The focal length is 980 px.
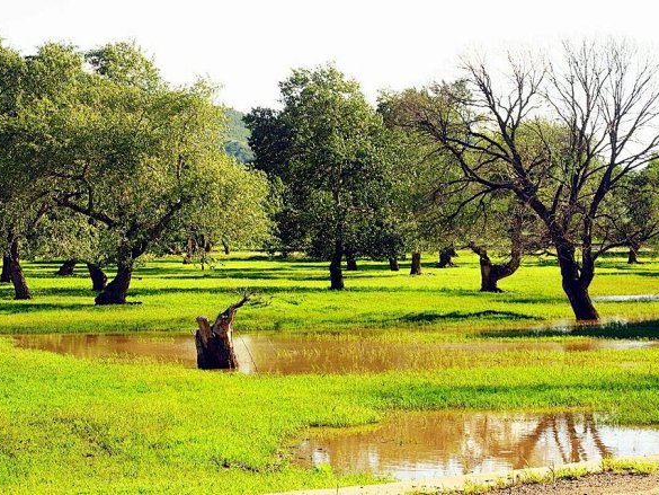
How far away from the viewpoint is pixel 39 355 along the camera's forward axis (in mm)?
29057

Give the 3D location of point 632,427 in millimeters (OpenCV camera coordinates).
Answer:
(5610, 3337, 18150)

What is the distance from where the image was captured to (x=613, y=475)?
41.8ft

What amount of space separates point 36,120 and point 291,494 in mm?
38065

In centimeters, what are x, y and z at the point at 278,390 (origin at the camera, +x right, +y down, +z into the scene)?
(-116, 328, 2238)

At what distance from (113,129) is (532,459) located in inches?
1345

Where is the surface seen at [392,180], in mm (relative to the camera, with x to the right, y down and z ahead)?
(3794, -3998, 58821)

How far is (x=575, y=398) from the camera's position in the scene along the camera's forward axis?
2093cm

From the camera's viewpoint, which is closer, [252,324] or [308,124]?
[252,324]

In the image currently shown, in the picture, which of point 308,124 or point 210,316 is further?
point 308,124

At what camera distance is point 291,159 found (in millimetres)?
60480

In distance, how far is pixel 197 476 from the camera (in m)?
14.2

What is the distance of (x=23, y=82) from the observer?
5365 cm

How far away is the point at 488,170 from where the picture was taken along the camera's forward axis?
145 feet

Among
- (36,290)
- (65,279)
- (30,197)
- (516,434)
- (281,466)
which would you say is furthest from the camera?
(65,279)

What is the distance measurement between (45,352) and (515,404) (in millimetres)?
16203

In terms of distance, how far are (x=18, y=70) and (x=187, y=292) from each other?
15309 millimetres

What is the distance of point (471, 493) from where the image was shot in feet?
39.4

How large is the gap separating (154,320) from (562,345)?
16.8 m

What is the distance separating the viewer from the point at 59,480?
45.5ft

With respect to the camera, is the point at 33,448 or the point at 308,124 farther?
the point at 308,124

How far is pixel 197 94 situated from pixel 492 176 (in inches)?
582

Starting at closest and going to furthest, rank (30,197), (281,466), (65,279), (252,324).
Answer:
(281,466) < (252,324) < (30,197) < (65,279)
